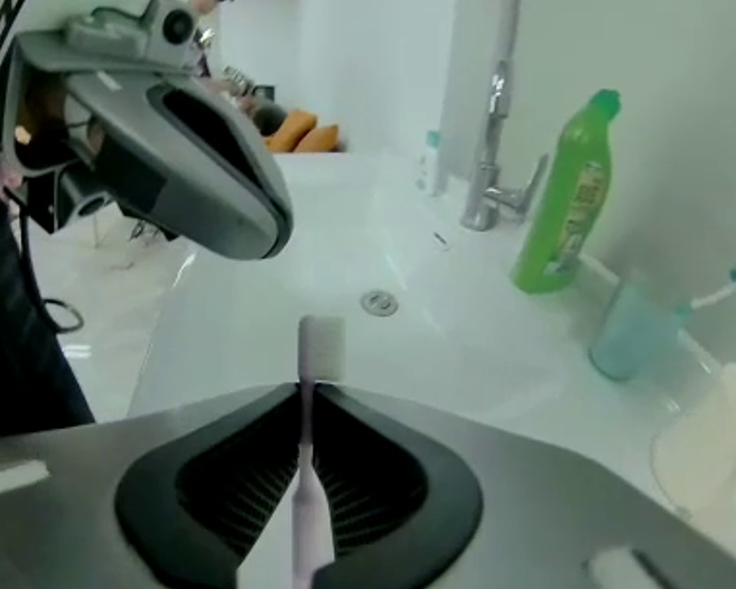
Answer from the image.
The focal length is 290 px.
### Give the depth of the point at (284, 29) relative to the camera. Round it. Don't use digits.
Two hundred eighty-six centimetres.

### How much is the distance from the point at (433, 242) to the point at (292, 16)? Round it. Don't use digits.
Four hundred thirty-nine centimetres.

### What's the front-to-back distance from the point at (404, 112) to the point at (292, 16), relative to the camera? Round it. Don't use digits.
Two hundred one centimetres.

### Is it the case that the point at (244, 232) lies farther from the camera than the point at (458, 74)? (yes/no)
No.

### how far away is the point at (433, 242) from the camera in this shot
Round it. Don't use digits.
Forty-nine centimetres.

